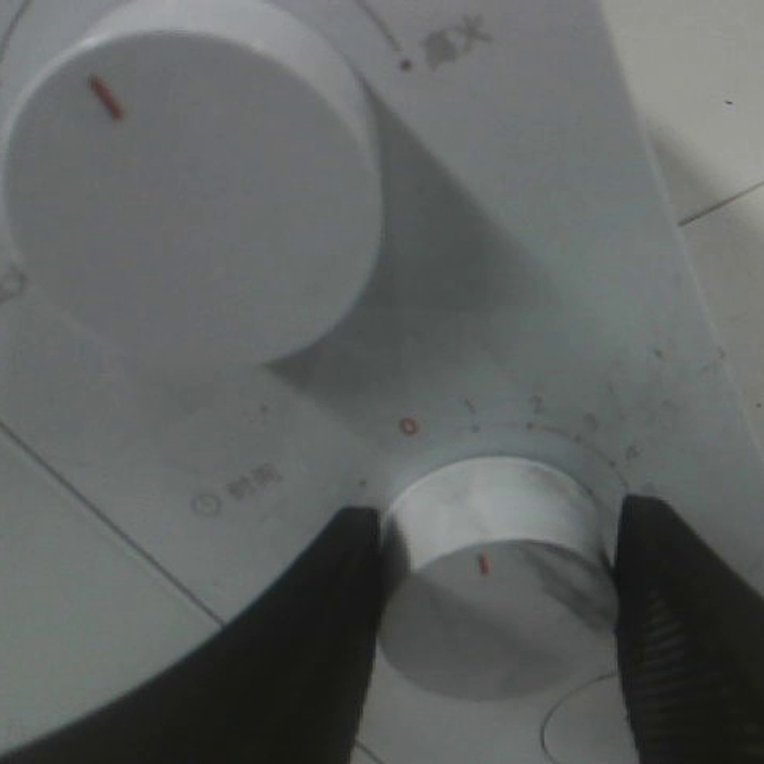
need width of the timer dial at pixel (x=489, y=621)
About 3.1 centimetres across.
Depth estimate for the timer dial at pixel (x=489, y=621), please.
Somewhere near 11.3 centimetres.
